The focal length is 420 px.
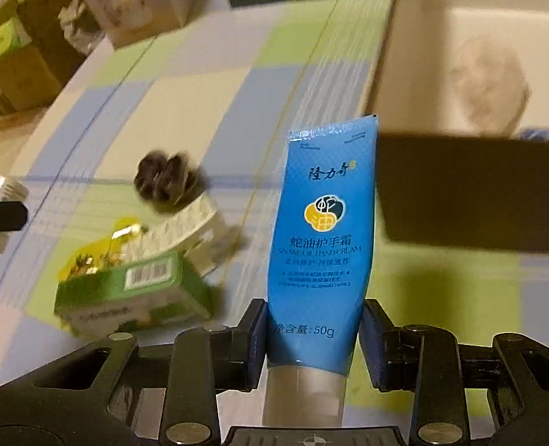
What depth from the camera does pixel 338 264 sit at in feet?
0.428

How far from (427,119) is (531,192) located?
16.9 centimetres

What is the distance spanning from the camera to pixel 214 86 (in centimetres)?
49.5

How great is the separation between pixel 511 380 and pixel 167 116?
1.578 ft

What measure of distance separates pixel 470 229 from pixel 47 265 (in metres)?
0.404

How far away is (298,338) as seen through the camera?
0.124 metres

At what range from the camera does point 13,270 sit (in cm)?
42.8

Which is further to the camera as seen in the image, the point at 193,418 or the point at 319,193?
the point at 319,193

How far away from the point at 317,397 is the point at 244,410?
17.5 cm

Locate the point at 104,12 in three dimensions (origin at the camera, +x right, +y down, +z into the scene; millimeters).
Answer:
(-275, -327, 584)

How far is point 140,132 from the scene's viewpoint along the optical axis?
0.489 meters

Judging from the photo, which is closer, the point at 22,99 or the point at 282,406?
the point at 282,406

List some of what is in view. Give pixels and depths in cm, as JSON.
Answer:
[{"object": "dark scrunchie", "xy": [166, 174], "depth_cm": 38.3}, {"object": "blue hand-cream tube", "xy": [324, 251], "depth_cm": 13.4}, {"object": "green carton", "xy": [131, 289], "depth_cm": 28.9}, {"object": "yellow snack pouch", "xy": [103, 251], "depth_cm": 38.4}, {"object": "open brown box", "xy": [545, 194], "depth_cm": 21.2}]

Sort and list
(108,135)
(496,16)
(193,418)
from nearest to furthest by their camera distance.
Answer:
(193,418), (496,16), (108,135)

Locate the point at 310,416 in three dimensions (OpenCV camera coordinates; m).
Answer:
(0.010, 0.056, 0.115)

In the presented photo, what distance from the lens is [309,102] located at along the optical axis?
42.7 cm

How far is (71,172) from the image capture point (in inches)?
19.38

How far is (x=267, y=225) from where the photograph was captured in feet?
1.170
